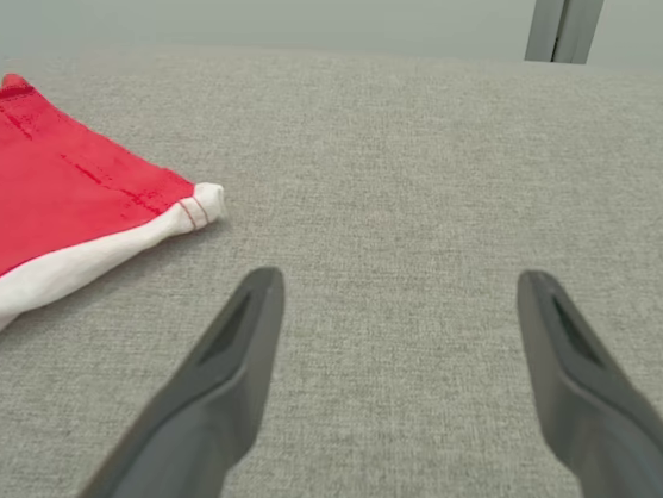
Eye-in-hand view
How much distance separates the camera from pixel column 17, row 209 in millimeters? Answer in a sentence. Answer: From where the picture was taken, pixel column 17, row 209 is about 240 mm away.
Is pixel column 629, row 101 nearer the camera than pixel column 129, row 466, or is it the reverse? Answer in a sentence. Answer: Of pixel column 629, row 101 and pixel column 129, row 466, the camera is closer to pixel column 129, row 466.
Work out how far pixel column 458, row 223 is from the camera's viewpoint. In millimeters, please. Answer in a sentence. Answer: The range from the camera to pixel column 458, row 223 is 228 mm.
